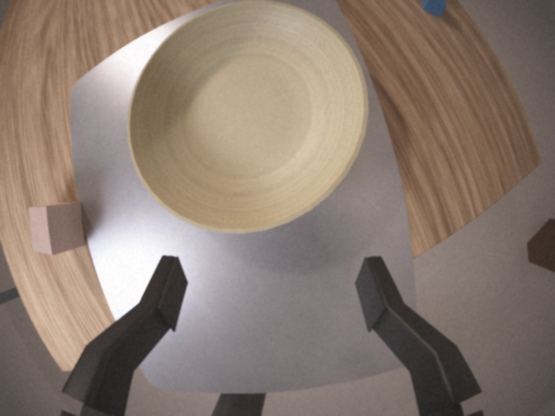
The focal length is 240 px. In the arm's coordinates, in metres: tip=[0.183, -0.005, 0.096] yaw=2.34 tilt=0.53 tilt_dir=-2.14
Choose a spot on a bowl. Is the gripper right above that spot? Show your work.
Bowl: pixel (247, 116)
Spot straight below the gripper: (285, 236)
Offset right in the picture ~ -0.030 m
Offset up in the picture ~ 0.094 m
Picture right, in the arm's axes = (cos(yaw), sin(yaw)) = (cos(2.34), sin(2.34)) = (-0.696, 0.718)
Picture up, in the arm's axes = (-sin(yaw), cos(yaw)) = (-0.718, -0.696)
Move = offset right * picture right + offset up * picture up = -0.030 * (-0.696, 0.718) + 0.094 * (-0.718, -0.696) = (-0.047, -0.087) m
Goal = tip + move = (0.183, -0.005) + (-0.047, -0.087) = (0.136, -0.092) m
Length of the move = sqrt((-0.047)**2 + (-0.087)**2) = 0.099 m
Lined up (within 0.02 m)? 0.099 >= 0.02, so no
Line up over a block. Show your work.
Block: pixel (56, 227)
Spot straight below the gripper: (285, 236)
Offset right in the picture ~ -0.230 m
Offset up in the picture ~ 0.001 m
Picture right, in the arm's axes = (cos(yaw), sin(yaw)) = (cos(2.34), sin(2.34)) = (-0.696, 0.718)
Picture up, in the arm's axes = (-sin(yaw), cos(yaw)) = (-0.718, -0.696)
Move = offset right * picture right + offset up * picture up = -0.230 * (-0.696, 0.718) + 0.001 * (-0.718, -0.696) = (0.159, -0.166) m
Goal = tip + move = (0.183, -0.005) + (0.159, -0.166) = (0.342, -0.171) m
Length of the move = sqrt(0.159**2 + (-0.166)**2) = 0.230 m
Already lined up (within 0.02 m)? 0.230 >= 0.02, so no
